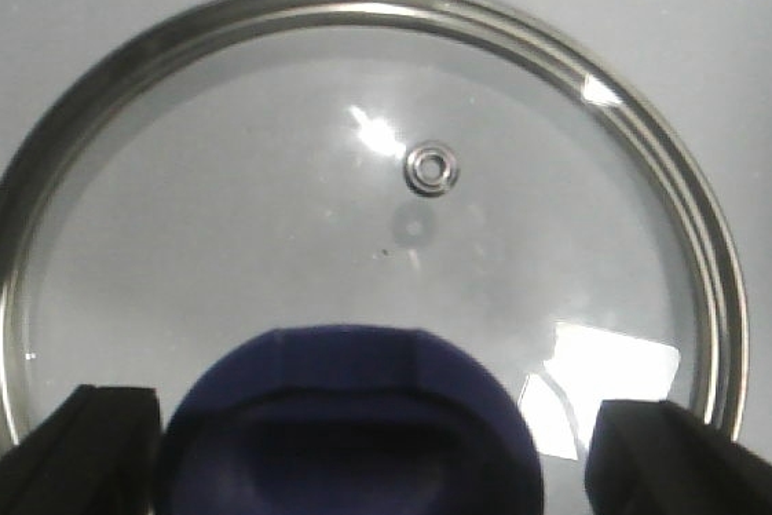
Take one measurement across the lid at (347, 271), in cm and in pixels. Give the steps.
Actual size ~ 17.2 cm
Edges: (21, 151), (737, 415)
Size in the image = sqrt((737 - 21)**2 + (415 - 151)**2) = 763 px
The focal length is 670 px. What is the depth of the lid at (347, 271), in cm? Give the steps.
Depth = focal length * actual size / size in the image = 670 * 17.2 / 763 = 15.1 cm
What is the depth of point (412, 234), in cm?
15.6
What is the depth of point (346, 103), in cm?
14.9
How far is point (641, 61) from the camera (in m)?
0.148
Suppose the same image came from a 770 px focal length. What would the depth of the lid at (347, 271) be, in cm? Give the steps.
Depth = focal length * actual size / size in the image = 770 * 17.2 / 763 = 17.4 cm
